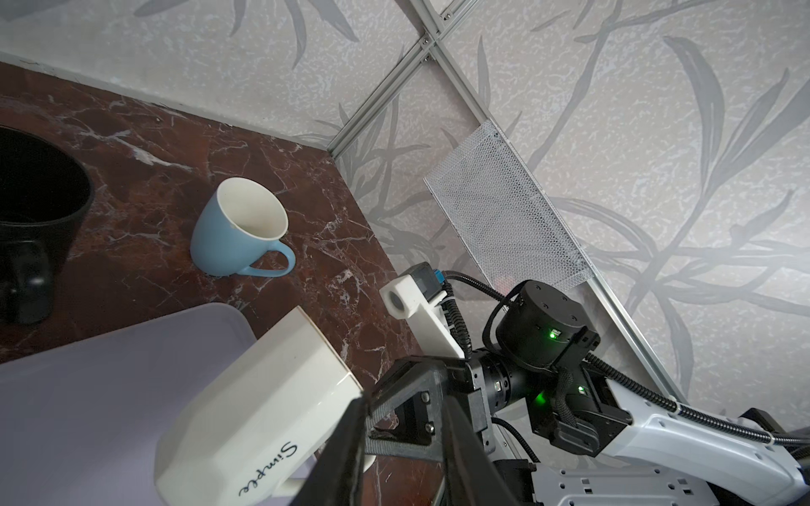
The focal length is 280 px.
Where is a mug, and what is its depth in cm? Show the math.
Pixel: (263, 403)
Edges: (212, 382), (294, 471)
Apparent span = √((294 − 212)² + (471 − 382)²) = 121 px
Actual span ≈ 6.9 cm
Distance from the camera = focal length × actual span / apparent span = 280 × 6.9 / 121 = 16.0 cm
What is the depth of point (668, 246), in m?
0.557
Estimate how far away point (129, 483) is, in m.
0.224
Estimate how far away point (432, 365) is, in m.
0.234
